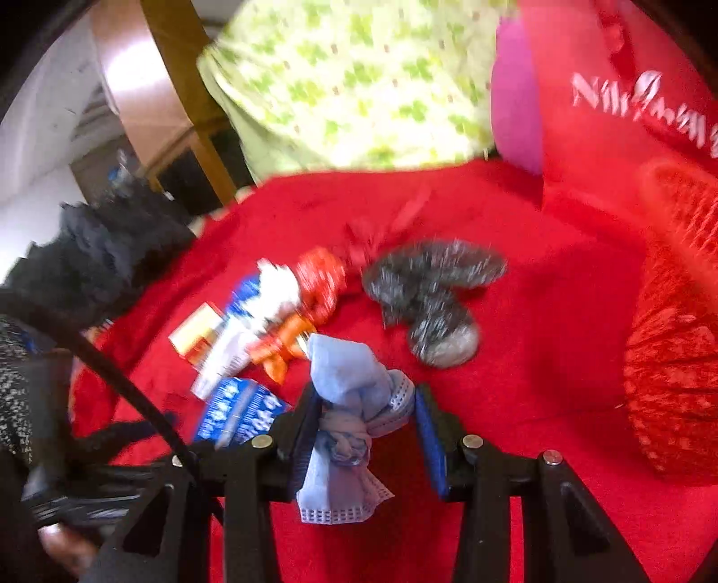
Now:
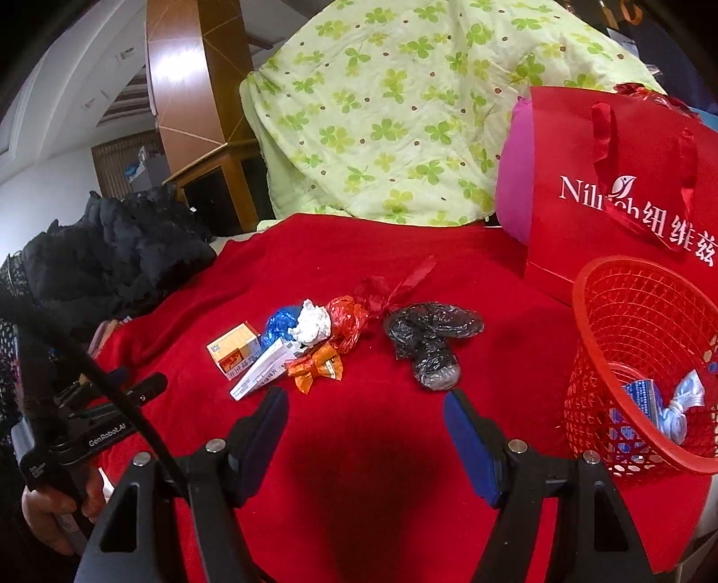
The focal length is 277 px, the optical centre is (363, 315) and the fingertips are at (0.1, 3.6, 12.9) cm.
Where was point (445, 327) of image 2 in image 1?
[450, 274]
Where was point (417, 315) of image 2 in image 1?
[408, 261]
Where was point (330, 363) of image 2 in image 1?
[303, 340]
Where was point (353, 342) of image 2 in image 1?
[329, 309]
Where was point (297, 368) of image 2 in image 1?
[262, 351]
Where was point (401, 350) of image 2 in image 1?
[389, 312]
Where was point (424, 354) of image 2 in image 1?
[423, 316]
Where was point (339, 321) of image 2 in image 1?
[310, 283]
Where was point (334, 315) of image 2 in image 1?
[303, 276]
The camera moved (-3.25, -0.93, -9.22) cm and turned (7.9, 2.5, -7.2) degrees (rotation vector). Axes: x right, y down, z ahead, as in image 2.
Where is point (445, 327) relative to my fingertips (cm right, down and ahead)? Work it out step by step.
In image 1: (450, 274)
Lens distortion: small
Corrected for the turn = (450, 274) rotated by (-7.9, -2.5, 7.2) degrees = (438, 323)
Disparity in x = 438 - 445 = -7 px, too small to triangulate
Depth ≈ 30.5 cm
Right of the camera ≈ 9.4 cm
Down from the camera ≈ 1.3 cm
Offset = (right, down, depth) - fingertips = (9.4, 1.3, 30.5) - (0.1, 3.6, 12.9) = (9.3, -2.3, 17.6) cm
Between the fingers? no
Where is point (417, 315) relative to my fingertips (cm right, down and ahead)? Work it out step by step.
In image 1: (408, 261)
Lens distortion: small
Corrected for the turn = (408, 261) rotated by (-7.9, -2.5, 7.2) degrees = (399, 305)
Disparity in x = 399 - 417 = -18 px
Pixels from centre = 399 - 363 = 36 px
Depth = (focal length × move right - pixels from centre × move ahead) / disparity = (277 × (-3.25) - 36 × (-9.22)) / (-18) = (-900.25 - (-331.92)) / (-18) = -568.33 / (-18) = 31.6 cm
Right of the camera = (x - centre x) × depth / focal length = (417 - 363) × 31.6 / 277 = 6.2 cm
Down from the camera = (y - centre y) × depth / focal length = (315 - 315) × 31.6 / 277 = 0.0 cm
Offset = (right, down, depth) - fingertips = (6.2, 0.0, 31.6) - (0.1, 3.6, 12.9) = (6.1, -3.6, 18.7) cm
Between the fingers? no
